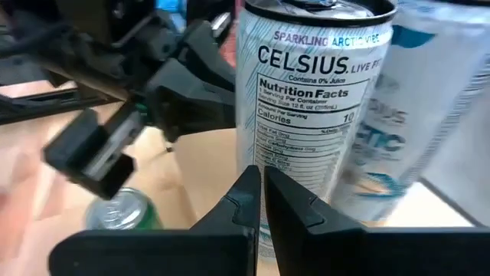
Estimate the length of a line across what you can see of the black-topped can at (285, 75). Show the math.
Physical size ≈ 5.2 cm
Edges: (237, 59), (365, 103)
Apparent size = sqrt((365 - 237)^2 + (103 - 59)^2) = 135 px
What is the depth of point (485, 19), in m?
0.10
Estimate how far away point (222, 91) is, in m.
0.16
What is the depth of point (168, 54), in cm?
16.1
